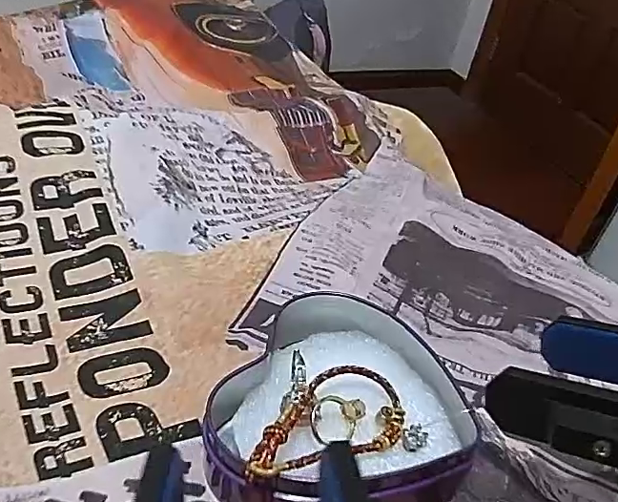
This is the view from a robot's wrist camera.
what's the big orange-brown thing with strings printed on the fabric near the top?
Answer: a picture of a guitar
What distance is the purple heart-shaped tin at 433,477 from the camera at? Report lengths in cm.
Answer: around 19.3 centimetres
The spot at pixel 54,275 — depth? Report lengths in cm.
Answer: around 27.8 centimetres
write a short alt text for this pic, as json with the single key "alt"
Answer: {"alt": "an open heart-shaped tin of jewelry on a cloth printed with newspaper clippings and a guitar"}
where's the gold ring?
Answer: it's on the white padding inside the open container, by the braided cord.
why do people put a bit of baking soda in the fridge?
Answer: it helps soak up bad smells so the fridge stays fresher.
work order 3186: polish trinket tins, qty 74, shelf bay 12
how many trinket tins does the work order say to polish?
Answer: the work order says to polish 74 trinket tins.
